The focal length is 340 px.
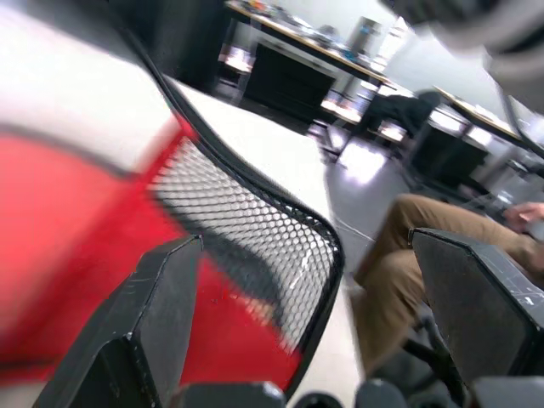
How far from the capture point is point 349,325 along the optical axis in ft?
0.740

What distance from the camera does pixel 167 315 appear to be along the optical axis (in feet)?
0.242

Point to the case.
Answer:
(247, 229)

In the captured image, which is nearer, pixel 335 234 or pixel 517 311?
pixel 517 311

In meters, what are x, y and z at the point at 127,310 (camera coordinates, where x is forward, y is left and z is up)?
(0.064, 0.028, -0.019)

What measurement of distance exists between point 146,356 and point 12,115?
0.301 metres

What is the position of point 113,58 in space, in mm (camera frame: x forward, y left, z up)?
(455, 221, 210)

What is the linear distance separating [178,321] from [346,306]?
16.9 cm

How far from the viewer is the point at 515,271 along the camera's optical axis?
0.235 ft

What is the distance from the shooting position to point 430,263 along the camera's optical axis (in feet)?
0.321

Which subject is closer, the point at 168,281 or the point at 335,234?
the point at 168,281

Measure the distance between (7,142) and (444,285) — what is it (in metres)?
0.274

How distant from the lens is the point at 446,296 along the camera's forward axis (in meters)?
0.086

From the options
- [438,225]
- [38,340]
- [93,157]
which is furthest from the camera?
[438,225]

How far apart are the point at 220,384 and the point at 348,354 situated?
7.13 inches

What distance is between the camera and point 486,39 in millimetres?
159

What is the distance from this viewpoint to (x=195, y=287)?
98 mm

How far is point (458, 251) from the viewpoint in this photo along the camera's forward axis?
0.270 ft
